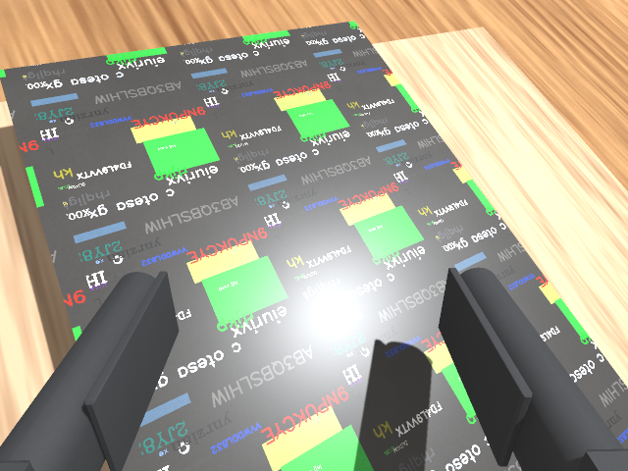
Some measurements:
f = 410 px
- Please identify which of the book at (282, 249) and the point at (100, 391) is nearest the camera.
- The point at (100, 391) is closer to the camera.
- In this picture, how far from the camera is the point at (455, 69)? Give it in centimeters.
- It's 25.3 centimeters away.
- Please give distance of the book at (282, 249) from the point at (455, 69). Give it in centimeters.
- About 18.6 centimeters, straight-line.
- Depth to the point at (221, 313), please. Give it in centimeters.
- 12.4 centimeters, roughly.
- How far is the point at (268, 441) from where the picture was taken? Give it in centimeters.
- I'd estimate 11.1 centimeters.
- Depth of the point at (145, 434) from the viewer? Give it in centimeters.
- That's 10.5 centimeters.
